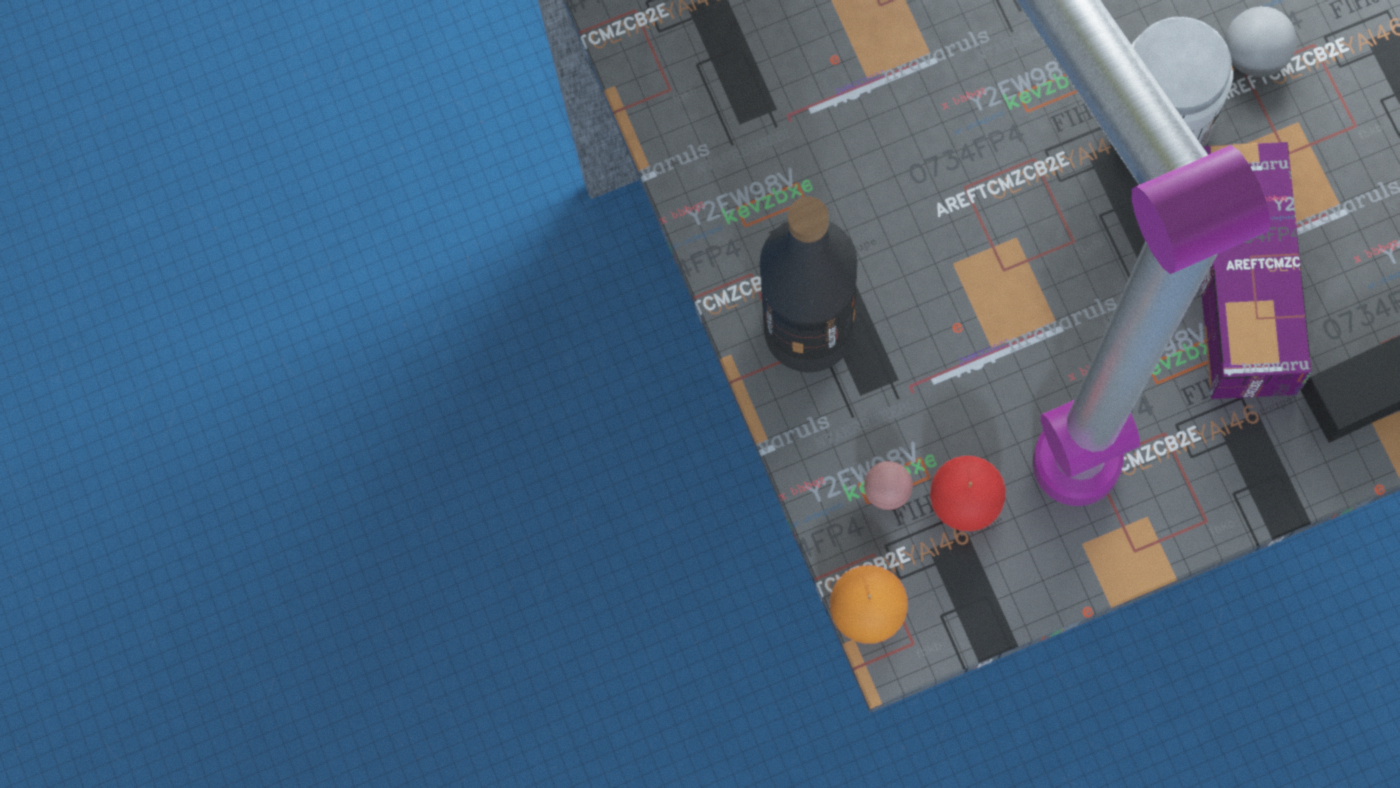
- the box located at x=1259, y=295 → the bottle located at x=808, y=289 length: 0.4 m
- the ball located at x=1261, y=41 camera distance: 2.2 m
- the bottle located at x=808, y=289 vs the surface at x=371, y=277 closest: the bottle located at x=808, y=289
- the box located at x=1259, y=295 z-depth: 2.1 m
- the surface at x=371, y=277 ↔ the surface at x=1285, y=255 distance: 1.2 m
- the surface at x=1168, y=51 distance from viewpoint: 2.1 m
- measured depth of the surface at x=57, y=725: 2.9 m
